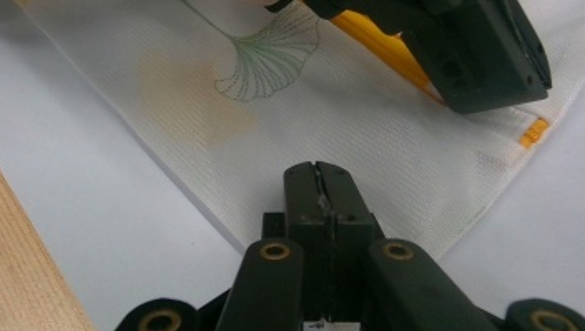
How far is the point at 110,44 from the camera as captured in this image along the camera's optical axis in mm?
151

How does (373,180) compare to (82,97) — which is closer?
(373,180)

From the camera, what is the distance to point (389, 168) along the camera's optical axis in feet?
0.393

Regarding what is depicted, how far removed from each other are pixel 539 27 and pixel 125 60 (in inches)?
6.47

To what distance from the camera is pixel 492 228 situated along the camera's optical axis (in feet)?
0.359

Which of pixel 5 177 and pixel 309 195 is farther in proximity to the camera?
pixel 5 177

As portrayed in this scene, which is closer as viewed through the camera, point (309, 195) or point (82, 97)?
point (309, 195)

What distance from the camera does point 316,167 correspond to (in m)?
0.094

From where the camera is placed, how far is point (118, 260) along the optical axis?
113 mm

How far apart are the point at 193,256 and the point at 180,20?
0.100 m

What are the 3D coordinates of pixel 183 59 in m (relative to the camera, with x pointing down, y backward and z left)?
(-0.043, -0.144, 0.044)

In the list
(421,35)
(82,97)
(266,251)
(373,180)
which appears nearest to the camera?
(266,251)

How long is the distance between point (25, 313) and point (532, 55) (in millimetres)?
169

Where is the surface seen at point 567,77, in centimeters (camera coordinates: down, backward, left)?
(-3.1, -13.1, -9.8)

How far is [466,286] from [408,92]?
0.068m

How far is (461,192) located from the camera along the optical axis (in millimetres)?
114

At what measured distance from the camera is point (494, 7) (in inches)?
3.61

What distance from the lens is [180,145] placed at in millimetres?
128

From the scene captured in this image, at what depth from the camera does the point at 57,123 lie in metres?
0.136

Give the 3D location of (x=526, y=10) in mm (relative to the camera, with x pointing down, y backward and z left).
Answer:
(-62, -147, -93)

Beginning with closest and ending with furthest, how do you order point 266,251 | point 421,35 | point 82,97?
point 266,251 → point 421,35 → point 82,97

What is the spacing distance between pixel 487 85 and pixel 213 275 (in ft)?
0.318

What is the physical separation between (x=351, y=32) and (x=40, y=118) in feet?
0.413
